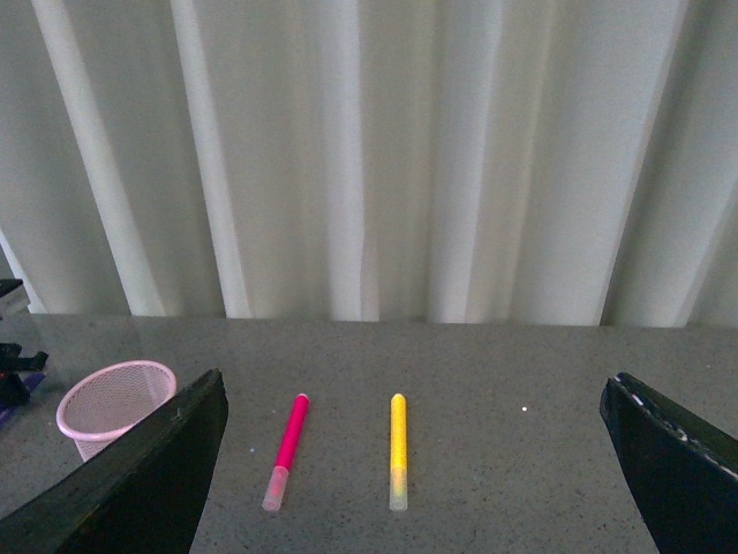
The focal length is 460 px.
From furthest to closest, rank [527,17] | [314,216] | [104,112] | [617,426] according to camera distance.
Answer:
1. [314,216]
2. [104,112]
3. [527,17]
4. [617,426]

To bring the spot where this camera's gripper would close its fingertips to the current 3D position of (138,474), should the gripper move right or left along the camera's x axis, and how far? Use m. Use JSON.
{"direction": "left", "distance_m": 0.043}

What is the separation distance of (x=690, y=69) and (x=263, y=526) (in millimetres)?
638

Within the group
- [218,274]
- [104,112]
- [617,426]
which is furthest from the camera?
[218,274]

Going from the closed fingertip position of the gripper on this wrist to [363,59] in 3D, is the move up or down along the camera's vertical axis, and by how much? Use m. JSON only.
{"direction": "up", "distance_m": 0.260}

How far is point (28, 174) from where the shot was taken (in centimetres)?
58.7

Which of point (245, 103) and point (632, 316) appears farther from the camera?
point (632, 316)

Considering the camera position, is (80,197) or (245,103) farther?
(80,197)

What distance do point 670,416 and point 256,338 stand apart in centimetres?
57.7

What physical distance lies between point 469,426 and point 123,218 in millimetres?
489

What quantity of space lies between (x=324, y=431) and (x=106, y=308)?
457mm

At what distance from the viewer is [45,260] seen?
0.641 metres

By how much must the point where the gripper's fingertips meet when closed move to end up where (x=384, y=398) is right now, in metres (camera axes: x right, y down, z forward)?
(0.009, 0.108, 0.415)

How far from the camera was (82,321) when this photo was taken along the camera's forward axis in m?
0.654

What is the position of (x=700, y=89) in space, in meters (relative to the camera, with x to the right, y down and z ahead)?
(0.367, -0.214, 0.504)

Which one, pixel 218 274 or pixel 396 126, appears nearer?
pixel 396 126

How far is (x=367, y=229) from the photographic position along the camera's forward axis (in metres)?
0.588

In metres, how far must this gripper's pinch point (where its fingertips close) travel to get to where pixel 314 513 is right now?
0.345

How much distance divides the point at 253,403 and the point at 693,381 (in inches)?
20.24

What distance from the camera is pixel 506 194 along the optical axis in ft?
1.895

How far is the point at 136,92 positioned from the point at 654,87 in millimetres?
578

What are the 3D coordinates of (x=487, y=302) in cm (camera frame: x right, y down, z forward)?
(16.9, 2.9, 66.0)

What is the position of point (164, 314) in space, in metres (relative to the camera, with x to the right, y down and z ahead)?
(-0.299, 0.046, 0.668)

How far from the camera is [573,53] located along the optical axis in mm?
498

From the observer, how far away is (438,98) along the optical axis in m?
0.542

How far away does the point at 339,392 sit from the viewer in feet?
1.724

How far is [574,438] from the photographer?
18.21 inches
